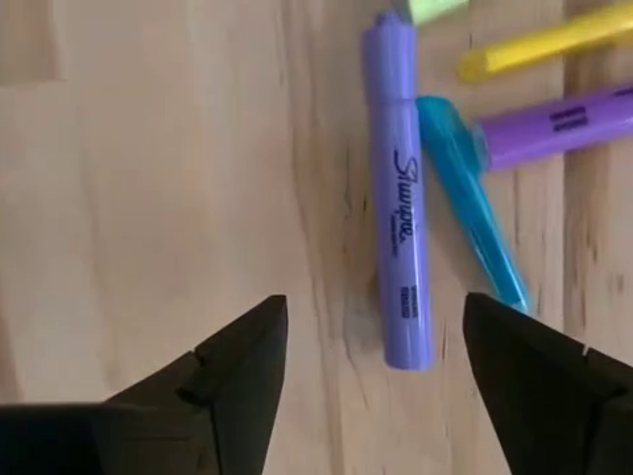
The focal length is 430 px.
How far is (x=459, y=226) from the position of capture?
0.517ft

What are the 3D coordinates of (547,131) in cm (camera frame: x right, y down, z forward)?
(7.6, -3.5, 13.7)

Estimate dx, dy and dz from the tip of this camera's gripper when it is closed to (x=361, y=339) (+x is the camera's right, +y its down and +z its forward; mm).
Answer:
(2, 21, 61)

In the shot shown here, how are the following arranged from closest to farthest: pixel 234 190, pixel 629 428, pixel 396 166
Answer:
pixel 629 428 < pixel 396 166 < pixel 234 190

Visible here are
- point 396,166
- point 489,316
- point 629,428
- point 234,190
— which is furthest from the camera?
point 234,190

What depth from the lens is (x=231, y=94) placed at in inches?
6.31

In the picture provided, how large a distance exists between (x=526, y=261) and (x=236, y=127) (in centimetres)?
12.1

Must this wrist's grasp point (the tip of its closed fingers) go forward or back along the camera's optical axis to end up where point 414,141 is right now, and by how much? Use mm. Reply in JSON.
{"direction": "forward", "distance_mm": 34}

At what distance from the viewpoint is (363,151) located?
0.159m

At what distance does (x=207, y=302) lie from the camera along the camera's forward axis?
0.173 metres

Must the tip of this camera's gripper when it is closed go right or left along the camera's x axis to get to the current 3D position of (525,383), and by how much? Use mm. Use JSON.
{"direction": "right", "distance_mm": 21}

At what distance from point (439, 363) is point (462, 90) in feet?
0.343

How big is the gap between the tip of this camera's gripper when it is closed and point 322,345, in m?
0.068

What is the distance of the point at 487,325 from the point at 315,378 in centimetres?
9.9

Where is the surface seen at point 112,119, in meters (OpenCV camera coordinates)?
(-0.077, -0.045, 0.165)

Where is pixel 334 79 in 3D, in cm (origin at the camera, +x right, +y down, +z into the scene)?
(0.7, -5.7, 15.6)

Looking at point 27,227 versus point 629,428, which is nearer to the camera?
point 629,428

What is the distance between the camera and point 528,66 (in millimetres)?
147

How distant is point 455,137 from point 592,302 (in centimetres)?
8.5

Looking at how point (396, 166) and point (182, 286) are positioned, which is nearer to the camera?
point (396, 166)

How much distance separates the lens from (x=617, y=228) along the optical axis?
15.4 centimetres

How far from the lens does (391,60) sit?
5.45 inches

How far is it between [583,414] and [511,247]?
10.7 centimetres

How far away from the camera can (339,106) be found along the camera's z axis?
157 millimetres

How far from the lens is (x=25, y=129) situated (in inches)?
6.65

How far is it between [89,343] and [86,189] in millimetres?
63

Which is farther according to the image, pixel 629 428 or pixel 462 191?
pixel 462 191
